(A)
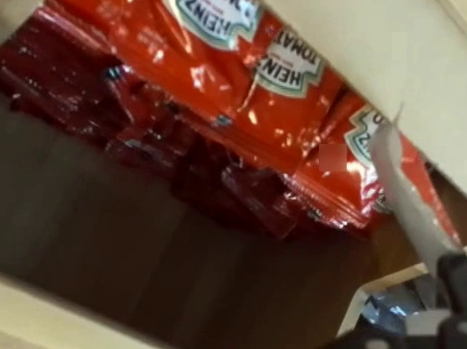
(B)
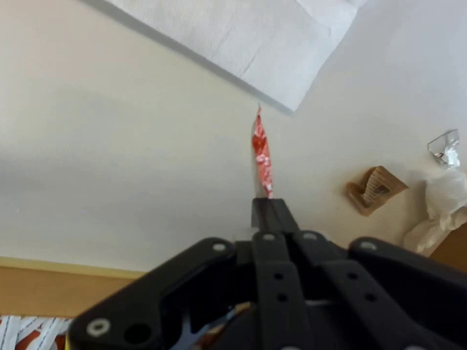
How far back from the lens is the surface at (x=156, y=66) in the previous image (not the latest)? around 16.3cm
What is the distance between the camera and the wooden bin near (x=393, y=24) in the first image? around 17.6cm
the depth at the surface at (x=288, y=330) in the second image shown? around 7.6cm
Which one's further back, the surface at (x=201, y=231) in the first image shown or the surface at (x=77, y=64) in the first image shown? the surface at (x=201, y=231) in the first image shown
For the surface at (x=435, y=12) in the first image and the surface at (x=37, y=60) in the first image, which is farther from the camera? the surface at (x=37, y=60) in the first image
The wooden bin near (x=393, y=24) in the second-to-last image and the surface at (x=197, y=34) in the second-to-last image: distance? around 5.3cm
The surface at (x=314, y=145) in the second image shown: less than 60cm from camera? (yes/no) yes
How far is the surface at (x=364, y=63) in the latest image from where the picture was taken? around 26.2cm
